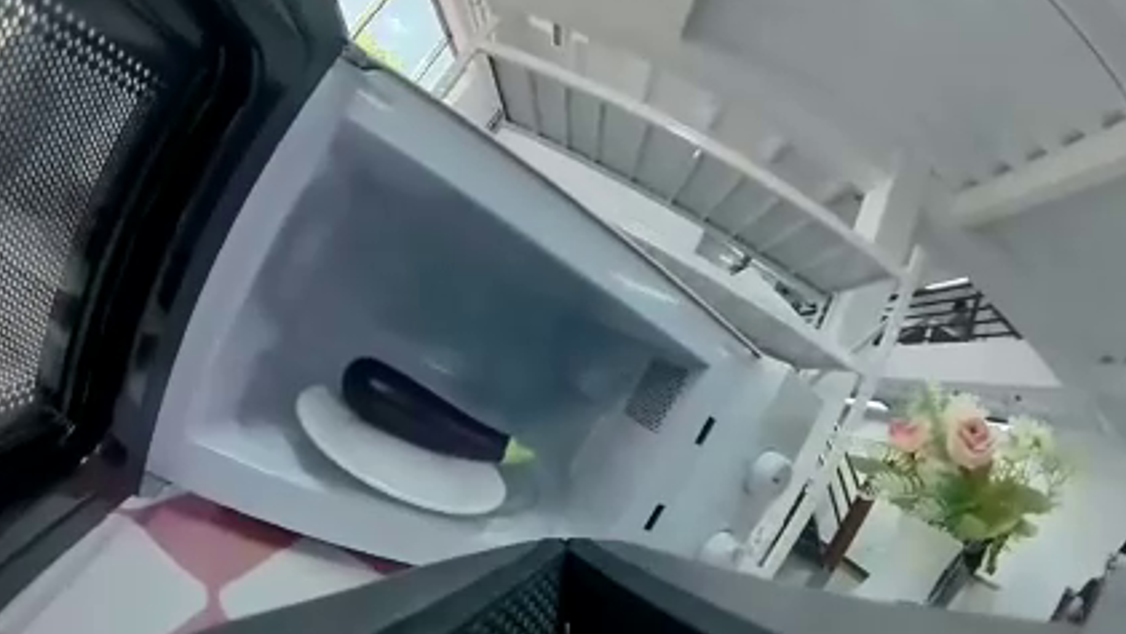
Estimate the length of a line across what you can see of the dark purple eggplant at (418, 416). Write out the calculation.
True span ≈ 13.1 cm
Edges: (342, 374), (499, 461)
Apparent span = sqrt((499 - 342)^2 + (461 - 374)^2) = 179 px
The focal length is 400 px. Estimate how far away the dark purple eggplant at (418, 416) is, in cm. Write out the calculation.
Depth = focal length * true span / apparent span = 400 * 13.1 / 179 = 29.3 cm
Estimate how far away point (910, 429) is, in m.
0.27
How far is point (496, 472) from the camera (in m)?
0.30
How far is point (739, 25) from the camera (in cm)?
169.8
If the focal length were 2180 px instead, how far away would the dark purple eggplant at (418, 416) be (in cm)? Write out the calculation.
Depth = focal length * true span / apparent span = 2180 * 13.1 / 179 = 159.5 cm
